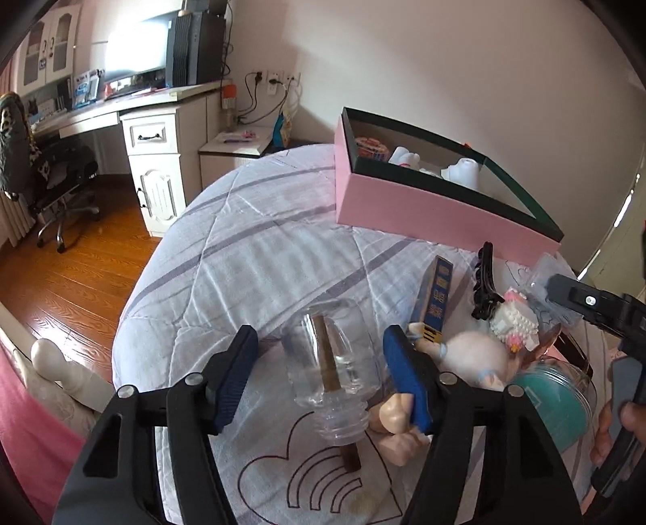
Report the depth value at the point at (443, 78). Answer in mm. 930 mm
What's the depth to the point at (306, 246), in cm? 16.9 cm
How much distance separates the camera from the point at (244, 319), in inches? 4.8 in
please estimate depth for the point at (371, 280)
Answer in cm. 15.9 cm
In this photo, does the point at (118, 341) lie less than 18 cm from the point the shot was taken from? yes
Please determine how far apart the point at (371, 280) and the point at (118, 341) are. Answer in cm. 16.2 cm
